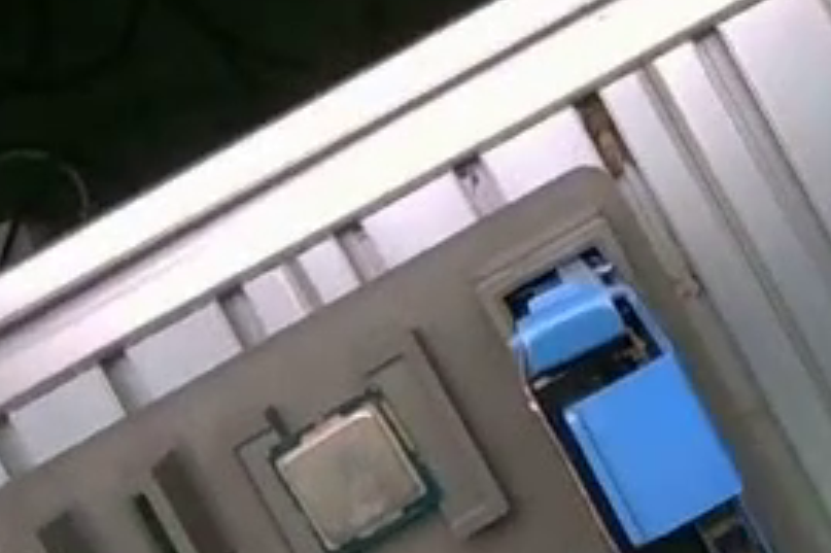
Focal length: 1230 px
the processor chip real width - 3.4cm.
